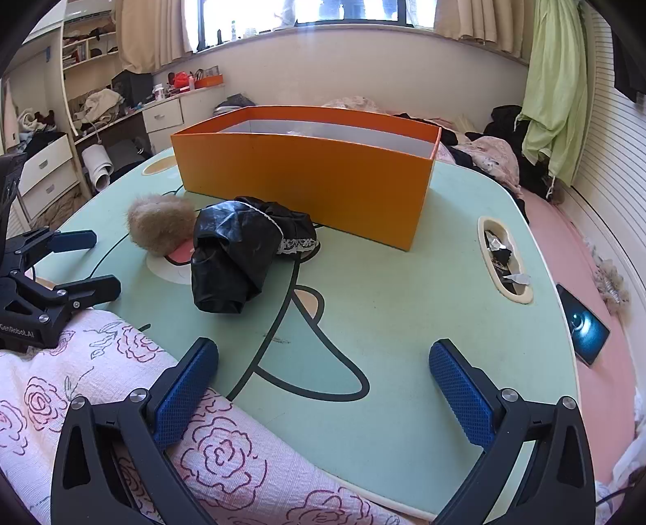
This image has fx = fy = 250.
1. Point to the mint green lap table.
(406, 323)
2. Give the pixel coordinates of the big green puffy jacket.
Not in frame
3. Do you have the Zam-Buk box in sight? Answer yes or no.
No
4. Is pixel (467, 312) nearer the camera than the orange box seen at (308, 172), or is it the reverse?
Pixel (467, 312)
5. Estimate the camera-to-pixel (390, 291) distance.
143 mm
